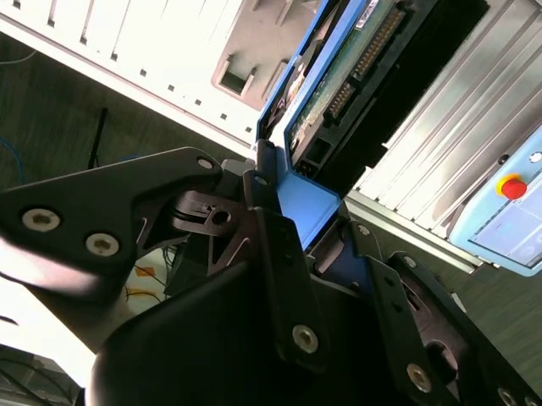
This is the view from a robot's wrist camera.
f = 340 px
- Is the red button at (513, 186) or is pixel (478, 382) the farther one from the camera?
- The red button at (513, 186), I'd say.
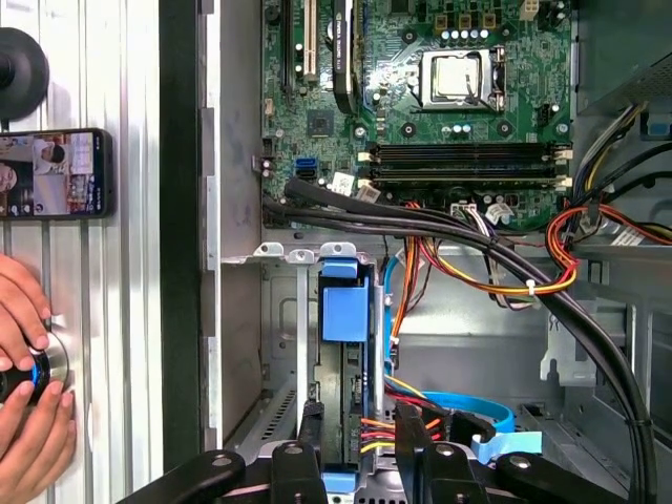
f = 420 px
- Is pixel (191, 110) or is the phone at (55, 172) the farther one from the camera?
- The phone at (55, 172), I'd say.
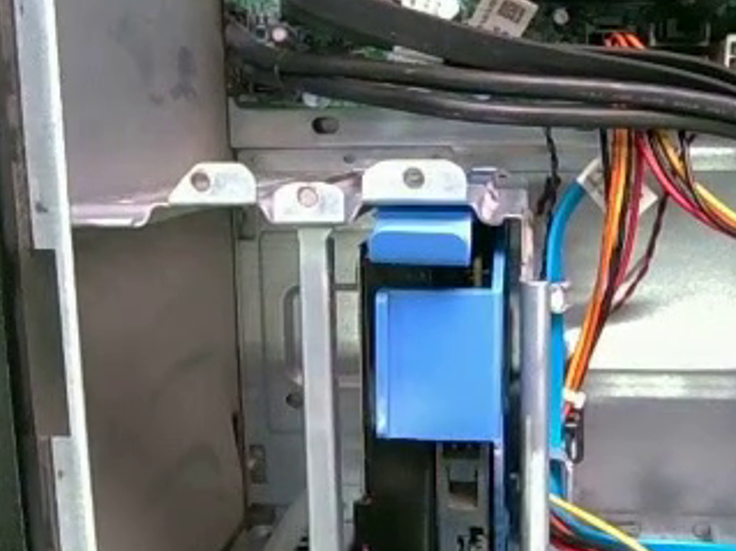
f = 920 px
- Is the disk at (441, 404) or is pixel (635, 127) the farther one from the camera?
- Pixel (635, 127), I'd say.
